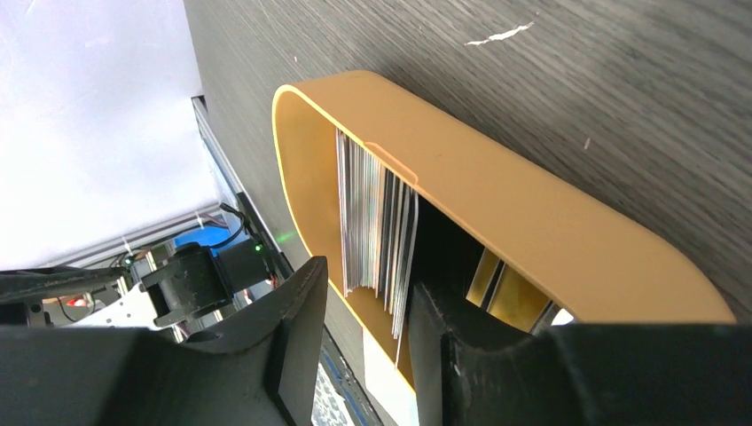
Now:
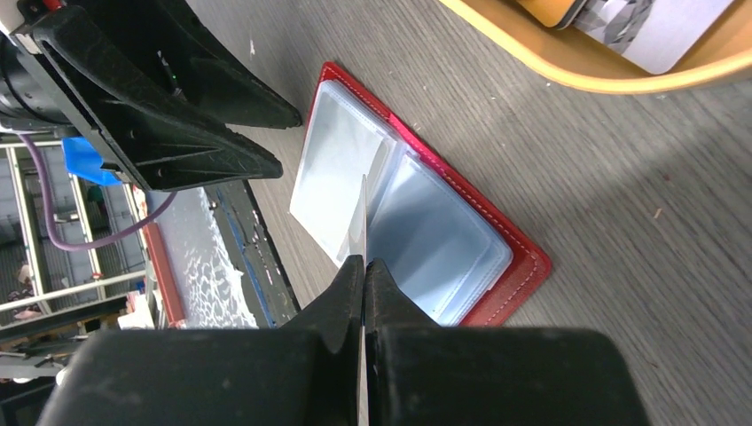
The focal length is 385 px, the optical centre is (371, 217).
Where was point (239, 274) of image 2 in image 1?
[342, 400]
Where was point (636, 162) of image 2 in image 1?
out of view
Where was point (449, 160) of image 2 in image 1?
hidden
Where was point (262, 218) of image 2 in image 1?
[348, 365]
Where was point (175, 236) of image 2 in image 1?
hidden
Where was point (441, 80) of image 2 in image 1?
hidden
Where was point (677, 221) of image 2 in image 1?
out of view
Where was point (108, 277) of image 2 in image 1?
hidden
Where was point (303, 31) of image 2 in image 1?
hidden
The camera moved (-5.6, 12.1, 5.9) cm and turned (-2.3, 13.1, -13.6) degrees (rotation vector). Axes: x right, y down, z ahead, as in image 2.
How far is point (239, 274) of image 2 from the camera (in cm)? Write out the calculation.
Same point in image 1: (342, 400)
Lens distortion: small
Corrected for the turn = (342, 400) rotated by (2.3, -13.1, 13.6) degrees = (209, 368)
Parallax in y = 368 - 274 = 94 px
Pixels from centre = 368 - 217 = 151 px
Depth = (focal length × move down - pixels from centre × move ahead) / parallax = (385 × 12.1 - 151 × 5.9) / 94 = (4658.5 - 890.9) / 94 = 3767.6 / 94 = 40.1 cm
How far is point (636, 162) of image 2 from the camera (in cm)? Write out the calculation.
Same point in image 1: out of view, so can't triangulate
Estimated depth ≈ 11.1 cm
